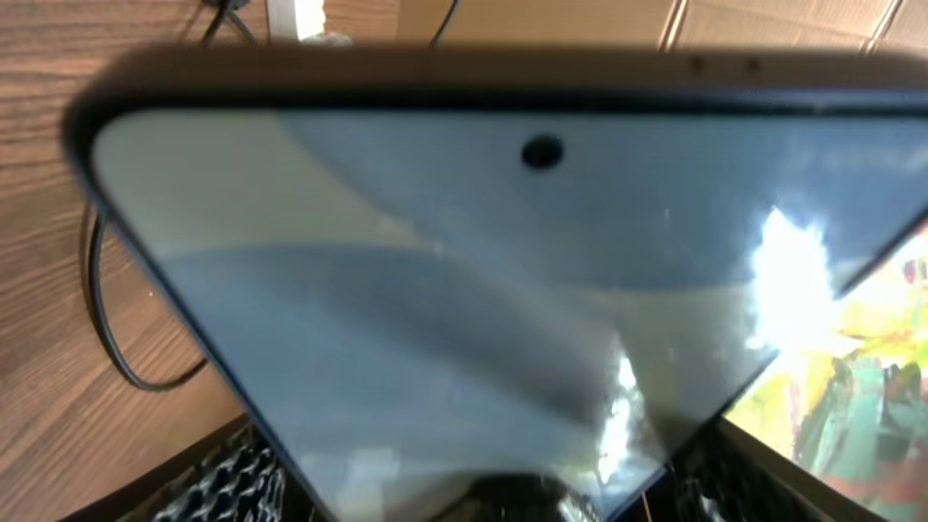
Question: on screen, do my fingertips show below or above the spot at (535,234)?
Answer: In the image, the fingertips are below the spot at (535,234).

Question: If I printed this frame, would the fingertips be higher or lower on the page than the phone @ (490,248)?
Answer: The fingertips are lower in the frame.

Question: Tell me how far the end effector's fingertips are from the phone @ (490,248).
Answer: 5.5cm in a straight line.

